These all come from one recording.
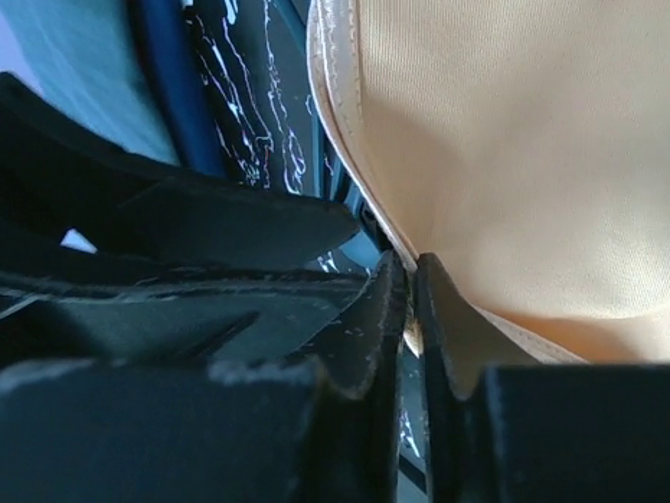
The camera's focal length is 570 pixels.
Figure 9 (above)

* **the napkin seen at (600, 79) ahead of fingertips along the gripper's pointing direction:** 32 millimeters
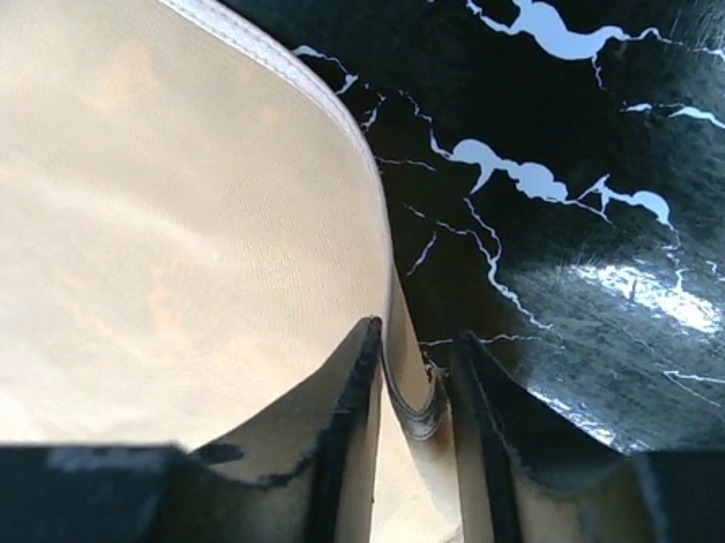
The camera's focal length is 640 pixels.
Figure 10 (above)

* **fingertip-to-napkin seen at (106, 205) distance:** 113 millimeters
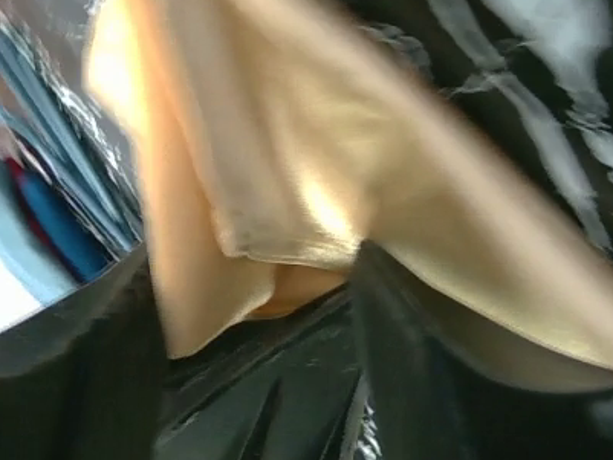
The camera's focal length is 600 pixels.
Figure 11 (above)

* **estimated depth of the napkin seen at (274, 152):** 127 millimeters
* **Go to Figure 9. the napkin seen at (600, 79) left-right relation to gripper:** right
